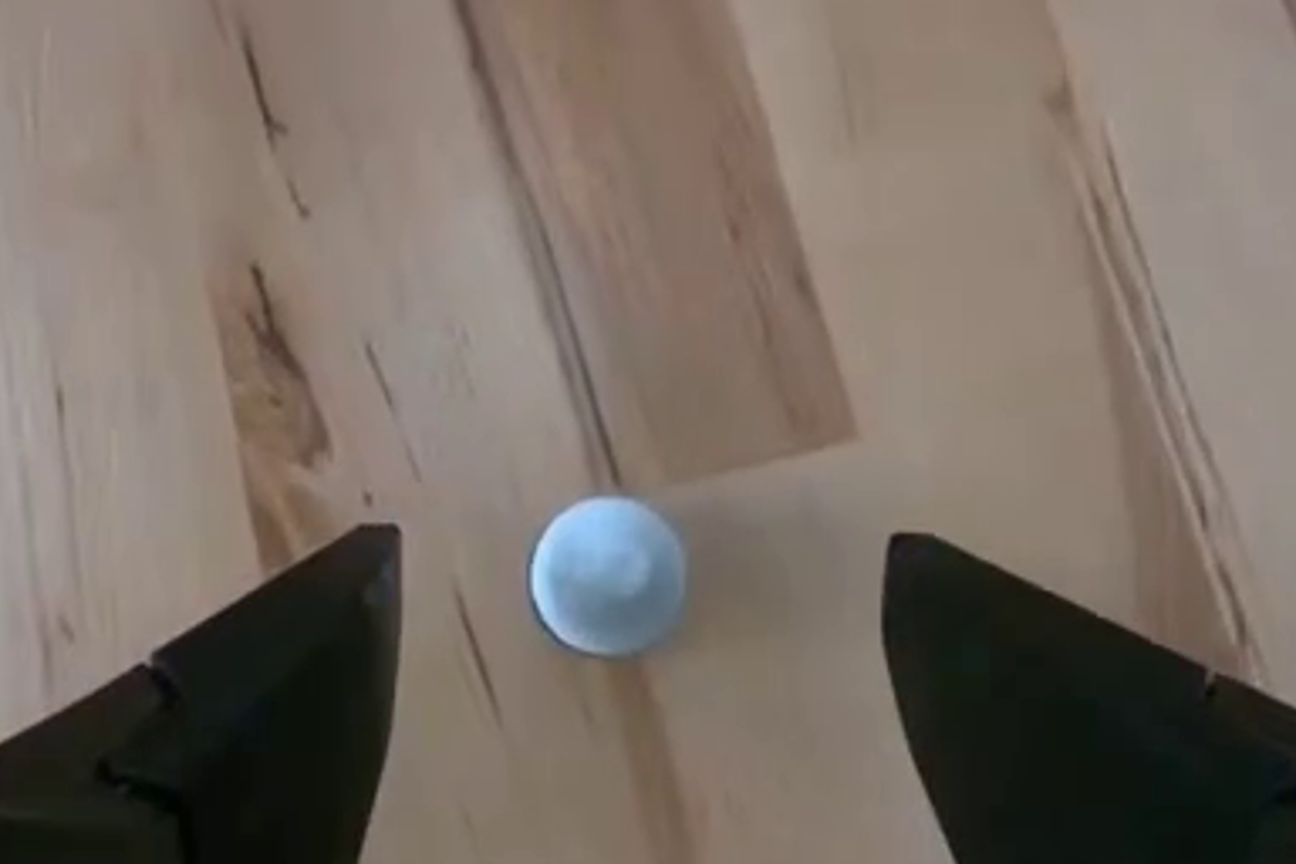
the white cap at 605,572 span across: 1.8 centimeters
estimated depth of the white cap at 605,572: 11.8 centimeters
